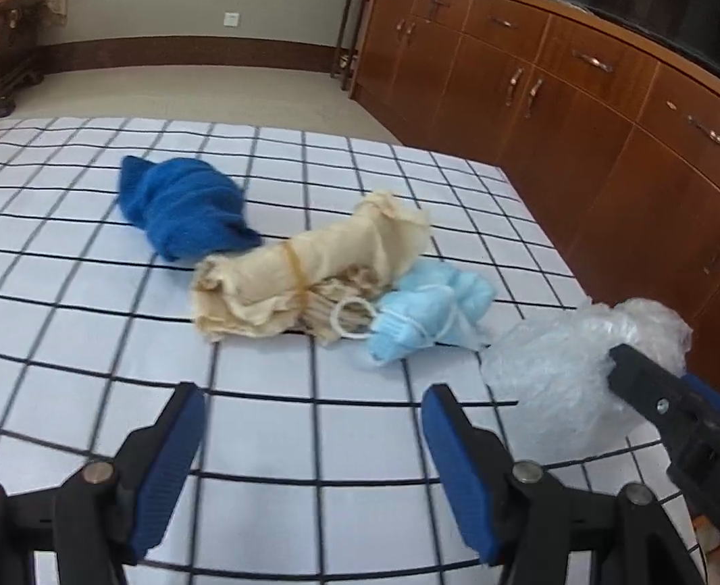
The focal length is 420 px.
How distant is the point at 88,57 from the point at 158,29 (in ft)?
1.467

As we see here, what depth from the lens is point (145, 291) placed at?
19.6 cm

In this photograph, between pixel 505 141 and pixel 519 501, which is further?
pixel 505 141

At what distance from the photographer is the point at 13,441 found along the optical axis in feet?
0.382

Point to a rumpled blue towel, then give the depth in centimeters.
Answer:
(182,205), 18.7 centimeters

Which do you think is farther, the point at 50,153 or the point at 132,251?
the point at 50,153

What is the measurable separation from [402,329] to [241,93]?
1982 mm

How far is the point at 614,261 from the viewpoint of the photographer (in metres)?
0.873

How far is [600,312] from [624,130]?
3.024 feet

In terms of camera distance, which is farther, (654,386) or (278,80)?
(278,80)

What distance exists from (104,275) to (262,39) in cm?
246.6

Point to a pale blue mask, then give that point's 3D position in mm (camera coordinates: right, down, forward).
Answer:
[423, 311], at (27, 8, 178)

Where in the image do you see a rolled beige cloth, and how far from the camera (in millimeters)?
(308, 264), 182 millimeters

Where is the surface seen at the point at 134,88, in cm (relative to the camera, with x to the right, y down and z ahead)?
(-108.1, -101.5, 163.2)

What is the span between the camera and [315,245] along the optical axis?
18.5cm

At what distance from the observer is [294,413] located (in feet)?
0.555

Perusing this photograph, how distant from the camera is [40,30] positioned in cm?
145.9

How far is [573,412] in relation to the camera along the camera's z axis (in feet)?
0.470

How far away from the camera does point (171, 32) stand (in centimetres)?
186.1

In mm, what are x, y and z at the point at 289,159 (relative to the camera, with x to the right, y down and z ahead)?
(-59, -115, 341)
